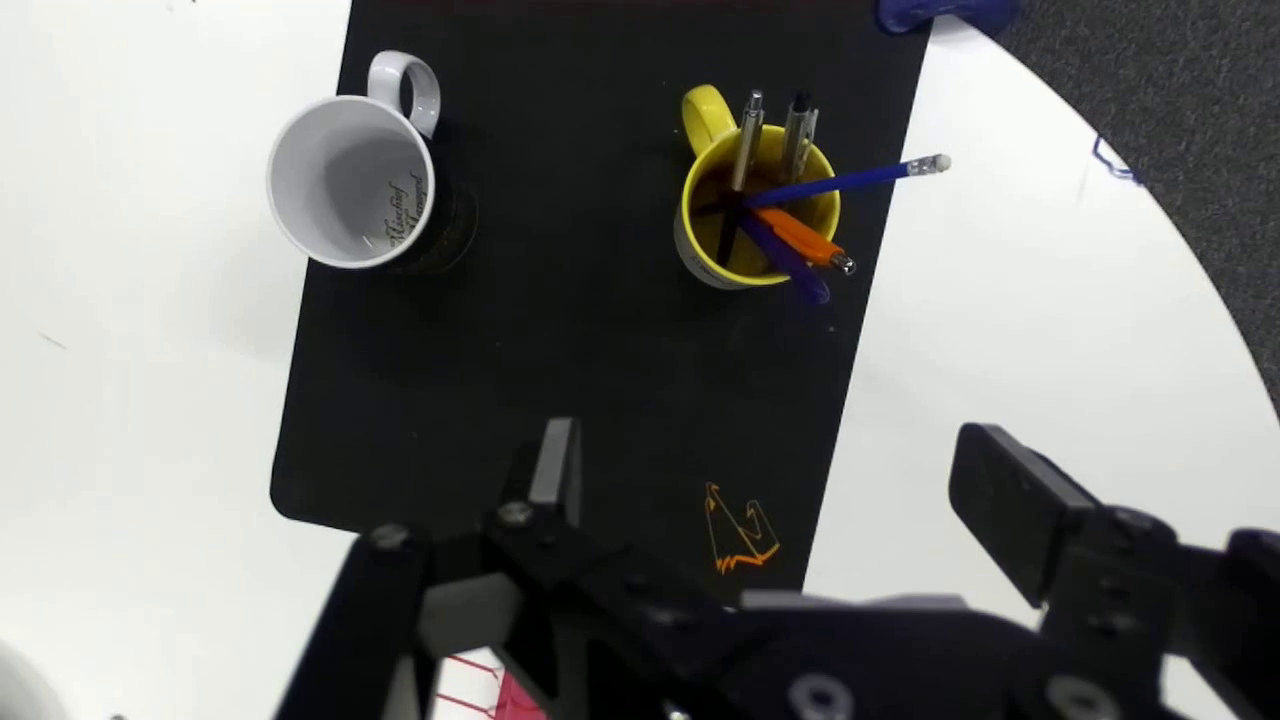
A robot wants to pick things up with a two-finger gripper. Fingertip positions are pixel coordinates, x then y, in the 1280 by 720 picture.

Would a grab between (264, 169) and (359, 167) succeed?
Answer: Yes

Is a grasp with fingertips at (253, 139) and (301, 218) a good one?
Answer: No

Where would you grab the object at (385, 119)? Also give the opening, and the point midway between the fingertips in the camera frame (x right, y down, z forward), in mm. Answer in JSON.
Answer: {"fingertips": [[394, 283], [440, 128]], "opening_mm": 90, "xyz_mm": [-119, -85, 382]}

